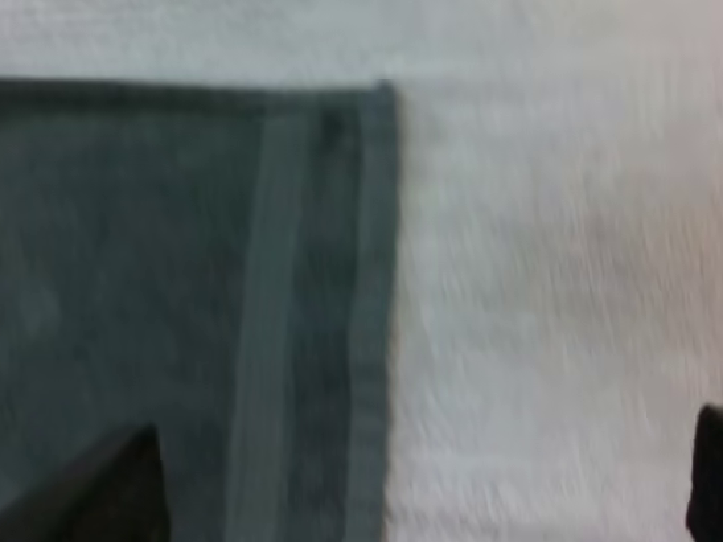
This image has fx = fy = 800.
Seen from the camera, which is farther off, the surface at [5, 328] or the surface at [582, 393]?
The surface at [5, 328].
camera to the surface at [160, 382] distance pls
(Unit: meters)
About 0.378m.
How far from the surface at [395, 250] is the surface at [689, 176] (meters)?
About 0.129m.
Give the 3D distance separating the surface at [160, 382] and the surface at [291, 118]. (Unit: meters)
About 0.138m.
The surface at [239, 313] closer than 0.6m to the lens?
Yes.
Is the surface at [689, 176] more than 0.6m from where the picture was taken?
No.
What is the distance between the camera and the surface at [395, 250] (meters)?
About 0.364m.
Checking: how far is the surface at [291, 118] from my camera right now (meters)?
About 0.382m.
